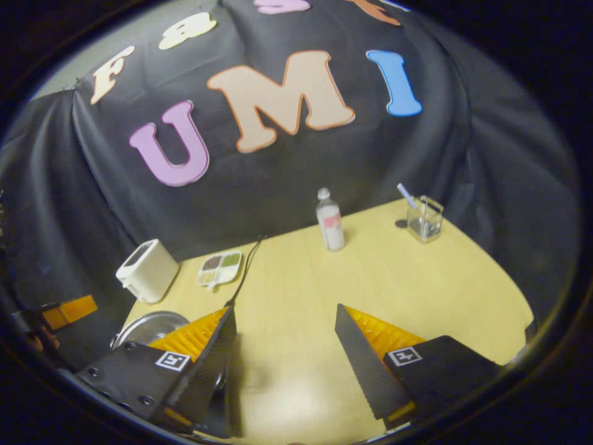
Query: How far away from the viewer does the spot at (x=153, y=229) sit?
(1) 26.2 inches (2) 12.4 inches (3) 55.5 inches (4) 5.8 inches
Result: (1) 26.2 inches
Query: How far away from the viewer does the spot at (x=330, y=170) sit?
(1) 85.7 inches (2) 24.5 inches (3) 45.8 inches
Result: (2) 24.5 inches
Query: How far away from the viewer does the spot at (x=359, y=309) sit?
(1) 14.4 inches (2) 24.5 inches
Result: (1) 14.4 inches
